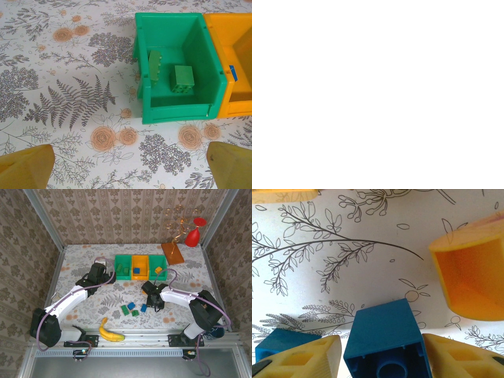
A straight line from the blue lego at pixel 387,342 to the orange lego at pixel 472,283 would be 0.050 metres long.
The Euclidean distance from the surface at 401,314 to the surface at 443,229 measures 0.052 metres.
The estimated depth of the blue lego at pixel 387,342 from the camera is 0.068 metres.
The segment joining the surface at 302,333 and the surface at 322,365 has a length of 0.048 metres.
The picture puts the surface at 406,244 at a depth of 0.087 metres.
Going straight from the surface at 406,244 to the surface at 419,273 covers 0.019 metres.
Relative to the camera, the orange lego at pixel 472,283 sits at a depth of 0.076 metres.
